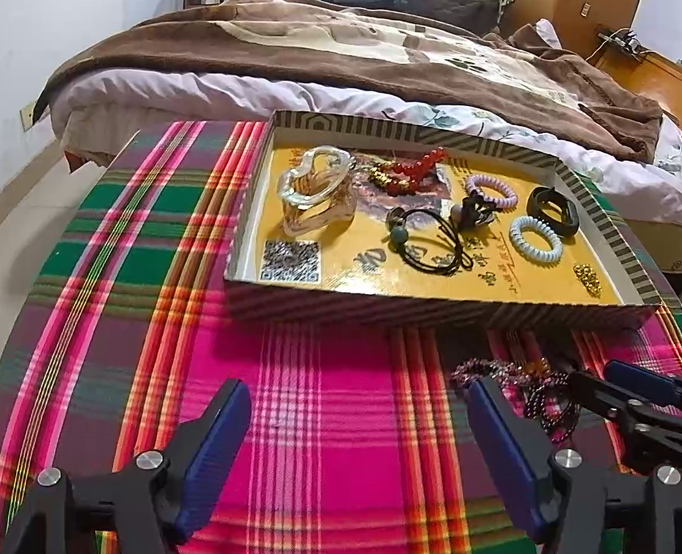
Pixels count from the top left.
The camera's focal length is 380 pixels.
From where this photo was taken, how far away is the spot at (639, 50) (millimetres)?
1242
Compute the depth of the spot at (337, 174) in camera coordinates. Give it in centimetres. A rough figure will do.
26
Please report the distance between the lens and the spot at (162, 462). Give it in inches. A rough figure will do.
3
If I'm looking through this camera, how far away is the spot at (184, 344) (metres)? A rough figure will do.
0.20
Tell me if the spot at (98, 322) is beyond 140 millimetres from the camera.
yes
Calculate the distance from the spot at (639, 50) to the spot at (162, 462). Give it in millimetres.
2344
